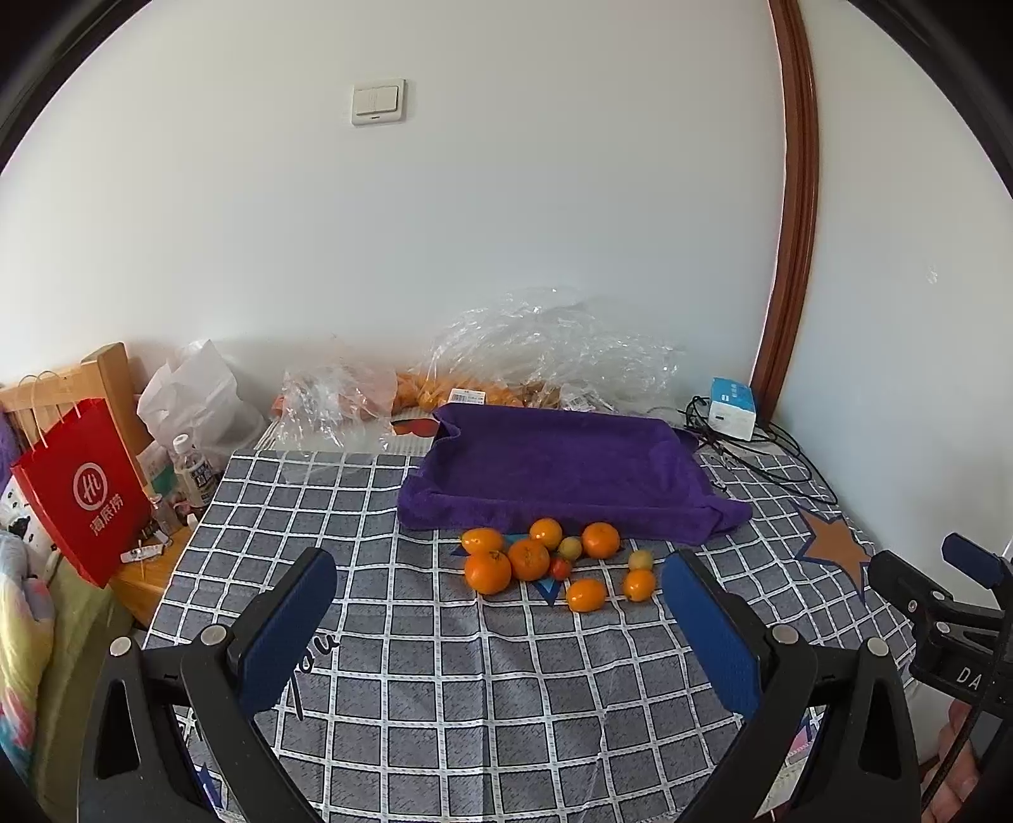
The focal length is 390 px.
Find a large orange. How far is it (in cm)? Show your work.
Location: (487, 570)
Edge pixels: (464, 574), (511, 572)
Apparent span = √((511 − 464)² + (574 − 572)²) = 47 px
Real span ≈ 4.1 cm
Depth = focal length × real span / apparent span = 390 × 4.1 / 47 = 34.0 cm
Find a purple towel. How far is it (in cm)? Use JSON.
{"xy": [501, 467], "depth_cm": 49.6}
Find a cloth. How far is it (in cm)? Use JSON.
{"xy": [430, 701], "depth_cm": 24.2}
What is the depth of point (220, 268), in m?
0.542
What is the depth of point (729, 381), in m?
0.686
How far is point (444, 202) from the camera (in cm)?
54.2
